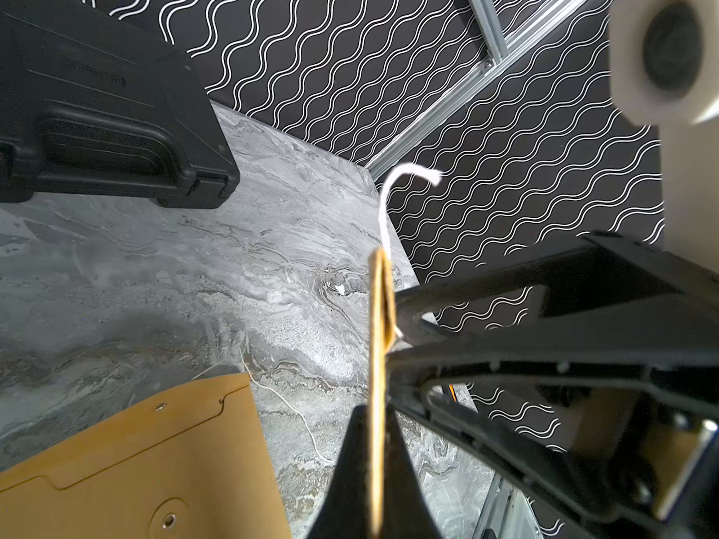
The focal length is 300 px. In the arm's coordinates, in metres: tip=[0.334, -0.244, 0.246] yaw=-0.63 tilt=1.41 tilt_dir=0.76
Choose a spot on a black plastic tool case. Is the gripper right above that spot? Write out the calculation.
Black plastic tool case: pixel (83, 111)
Going straight down, the gripper lands at: (114, 527)
Error right in the picture ~ -0.170 m
Error up in the picture ~ 0.203 m
Picture right, in the arm's axes = (cos(yaw), sin(yaw)) = (cos(-0.63), sin(-0.63)) = (0.808, -0.589)
Picture up, in the arm's axes = (-sin(yaw), cos(yaw)) = (0.589, 0.808)
Move = error right * picture right + error up * picture up = -0.170 * (0.808, -0.589) + 0.203 * (0.589, 0.808) = (-0.018, 0.264) m
New position = tip + move = (0.334, -0.244) + (-0.018, 0.264) = (0.316, 0.020) m
Length of the move = sqrt((-0.018)**2 + 0.264**2) = 0.265 m
Lined up (within 0.02 m)? 0.265 >= 0.02, so no
